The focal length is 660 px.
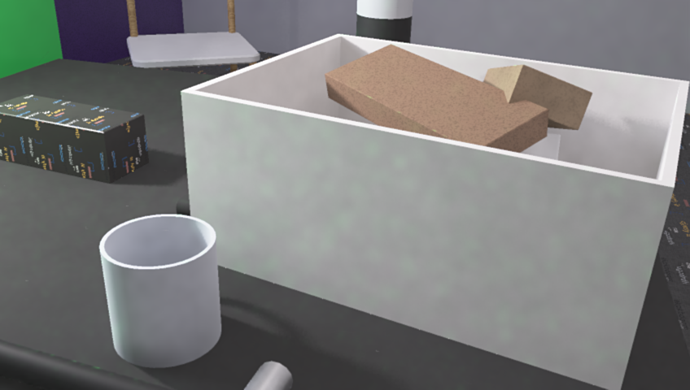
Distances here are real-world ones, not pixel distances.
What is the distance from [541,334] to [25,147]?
0.668m

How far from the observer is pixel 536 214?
474mm

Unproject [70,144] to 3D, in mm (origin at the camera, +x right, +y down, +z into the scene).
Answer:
(-335, -62, 807)

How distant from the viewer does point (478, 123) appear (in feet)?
1.914

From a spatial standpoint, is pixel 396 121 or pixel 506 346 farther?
pixel 396 121

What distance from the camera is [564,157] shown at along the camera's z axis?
747 millimetres

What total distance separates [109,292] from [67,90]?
0.770 meters

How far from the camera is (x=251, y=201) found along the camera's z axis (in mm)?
595

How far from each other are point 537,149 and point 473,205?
6.48 inches

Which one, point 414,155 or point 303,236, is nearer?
point 414,155

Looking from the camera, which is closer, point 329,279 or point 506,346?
point 506,346

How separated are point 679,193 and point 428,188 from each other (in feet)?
7.583

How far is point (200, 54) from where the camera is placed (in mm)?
2331

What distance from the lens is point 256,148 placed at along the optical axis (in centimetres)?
57.0

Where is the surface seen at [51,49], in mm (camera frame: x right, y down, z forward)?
(-589, -292, 1331)

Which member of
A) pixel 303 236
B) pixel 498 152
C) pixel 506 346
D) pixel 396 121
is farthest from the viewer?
pixel 396 121

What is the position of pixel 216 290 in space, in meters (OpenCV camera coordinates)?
(-0.102, 0.075, 0.522)

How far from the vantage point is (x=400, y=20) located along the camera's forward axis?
1023 mm

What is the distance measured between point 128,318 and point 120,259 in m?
0.061

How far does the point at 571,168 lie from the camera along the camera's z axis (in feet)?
1.479

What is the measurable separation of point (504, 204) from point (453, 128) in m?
0.120

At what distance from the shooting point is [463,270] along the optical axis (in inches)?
20.48

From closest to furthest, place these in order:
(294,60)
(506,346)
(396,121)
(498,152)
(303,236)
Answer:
1. (498,152)
2. (506,346)
3. (303,236)
4. (396,121)
5. (294,60)
